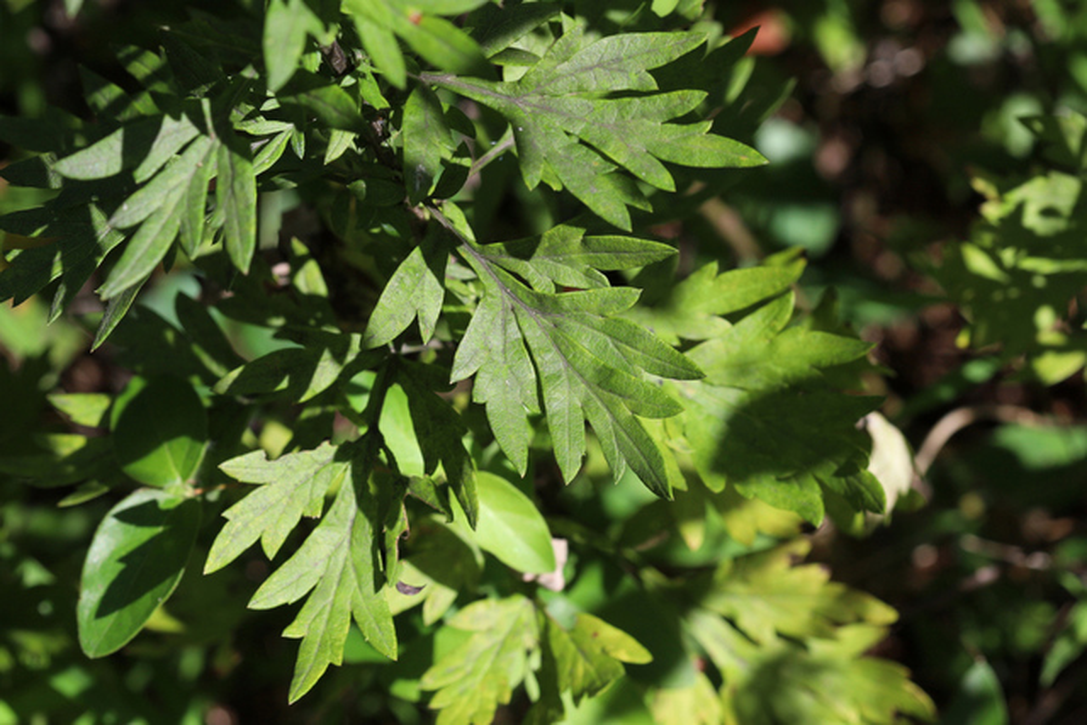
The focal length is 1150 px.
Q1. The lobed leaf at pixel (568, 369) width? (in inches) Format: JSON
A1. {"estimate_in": 2.3}

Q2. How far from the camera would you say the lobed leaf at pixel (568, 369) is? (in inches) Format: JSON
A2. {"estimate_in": 10.6}

